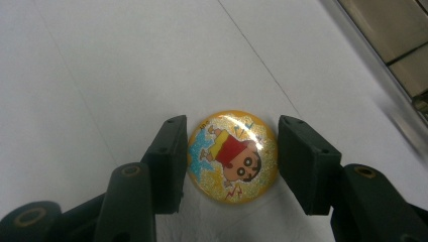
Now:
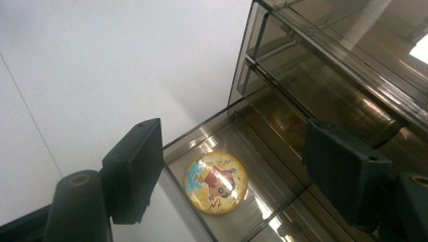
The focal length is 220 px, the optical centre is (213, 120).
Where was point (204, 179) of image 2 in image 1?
moved
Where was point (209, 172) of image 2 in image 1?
moved
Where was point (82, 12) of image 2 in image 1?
out of view
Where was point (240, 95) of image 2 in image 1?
out of view
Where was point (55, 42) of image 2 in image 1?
out of view
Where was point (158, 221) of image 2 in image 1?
[308, 23]
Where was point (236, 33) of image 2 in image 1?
out of view
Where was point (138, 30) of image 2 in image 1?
out of view
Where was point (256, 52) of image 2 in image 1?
out of view
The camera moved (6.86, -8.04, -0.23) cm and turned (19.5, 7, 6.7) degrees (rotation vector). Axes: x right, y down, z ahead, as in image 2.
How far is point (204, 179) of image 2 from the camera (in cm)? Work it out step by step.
Match in image 1: it moved, so can't triangulate
Depth by eye ≈ 14.9 cm
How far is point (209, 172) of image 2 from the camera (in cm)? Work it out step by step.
Match in image 1: it moved, so can't triangulate
Depth by eye ≈ 15.1 cm
